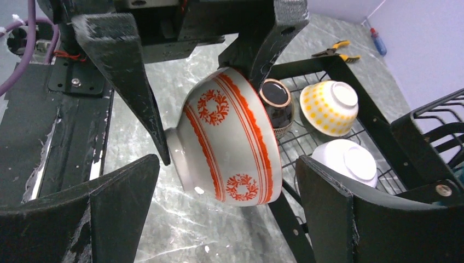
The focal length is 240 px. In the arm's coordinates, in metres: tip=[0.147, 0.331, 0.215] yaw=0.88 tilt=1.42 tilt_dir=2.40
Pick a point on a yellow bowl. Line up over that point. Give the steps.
Yellow bowl: pixel (329, 97)
Going straight down, the gripper lands at: (226, 160)
Error right in the picture ≈ 0.223 m
Error up in the picture ≈ 0.210 m
Picture right, in the arm's axes = (cos(yaw), sin(yaw)) = (cos(0.88), sin(0.88)) = (0.637, 0.771)
Picture up, in the arm's axes = (-sin(yaw), cos(yaw)) = (-0.771, 0.637)
Move = error right × picture right + error up × picture up = 0.223 × (0.637, 0.771) + 0.210 × (-0.771, 0.637) = (-0.020, 0.306) m
Target = tip + move = (0.147, 0.331) + (-0.020, 0.306) = (0.127, 0.637) m
Length of the move = √((-0.020)² + 0.306²) = 0.307 m
Lined up before moving (within 0.02 m)? 0.307 ≥ 0.02, so no
